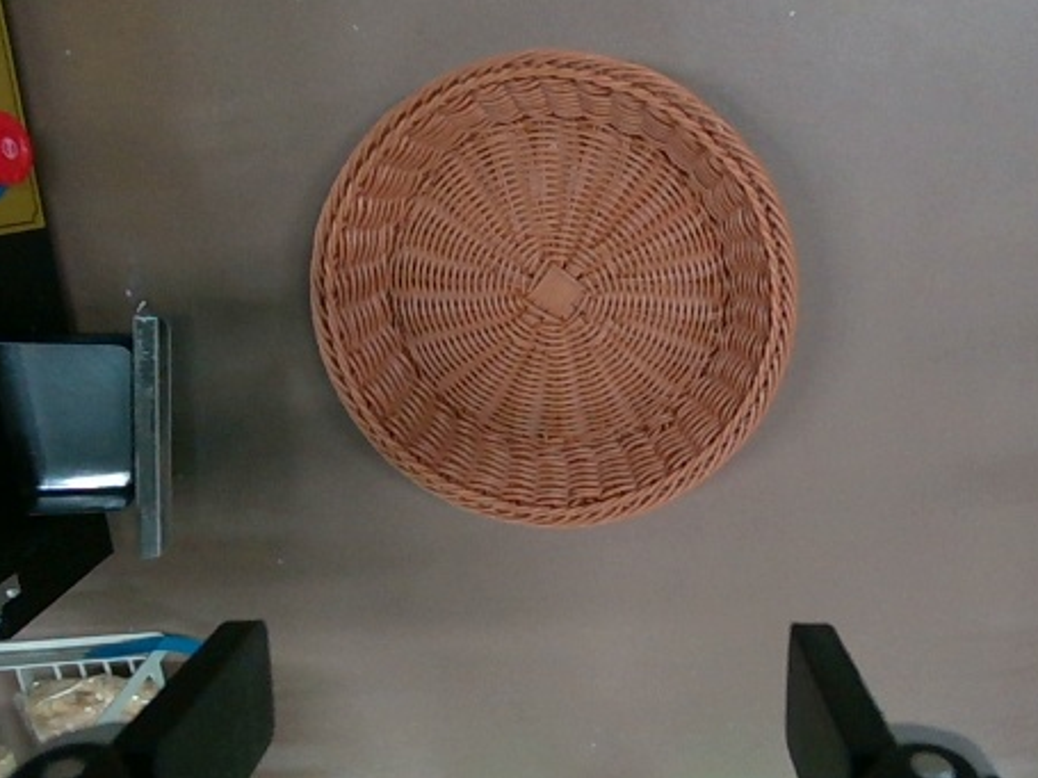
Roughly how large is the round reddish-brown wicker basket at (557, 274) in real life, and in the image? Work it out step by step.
Actual size ≈ 28.8 cm
Edges: (313, 288), (795, 288)
Size in the image = 795 − 313 = 482 px
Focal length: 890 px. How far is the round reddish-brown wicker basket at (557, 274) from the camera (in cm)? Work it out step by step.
Distance = focal length × actual size ÷ size in the image = 890 × 28.8 ÷ 482 = 53.2 cm
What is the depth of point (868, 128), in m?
0.552
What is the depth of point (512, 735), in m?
0.689
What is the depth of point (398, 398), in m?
0.573
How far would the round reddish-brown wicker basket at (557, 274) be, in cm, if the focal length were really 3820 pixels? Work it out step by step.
Distance = focal length × actual size ÷ size in the image = 3820 × 28.8 ÷ 482 = 228.2 cm
